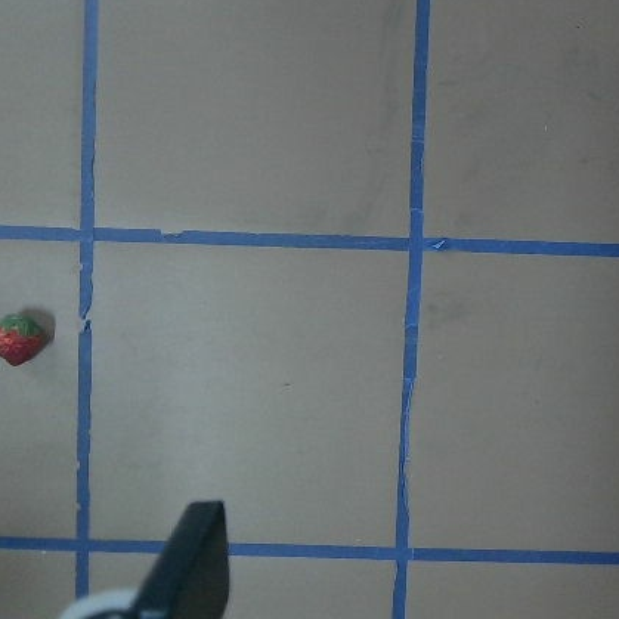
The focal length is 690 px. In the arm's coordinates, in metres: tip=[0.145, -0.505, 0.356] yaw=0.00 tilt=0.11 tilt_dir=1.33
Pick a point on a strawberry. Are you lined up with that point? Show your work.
Strawberry: pixel (16, 339)
Where the gripper would land: (388, 346)
Offset right in the picture ≈ -0.262 m
Offset up in the picture ≈ 0.015 m
Picture right, in the arm's axes = (cos(yaw), sin(yaw)) = (cos(0.00), sin(0.00)) = (1.000, 0.000)
Picture up, in the arm's axes = (-sin(yaw), cos(yaw)) = (0.000, 1.000)
Move = offset right · picture right + offset up · picture up = -0.262 · (1.000, 0.000) + 0.015 · (0.000, 1.000) = (-0.262, 0.015) m
New position = tip + move = (0.145, -0.505) + (-0.262, 0.015) = (-0.117, -0.490) m
Distance to move = √((-0.262)² + 0.015²) = 0.262 m
Lined up (within 0.02 m)? 0.262 ≥ 0.02, so no
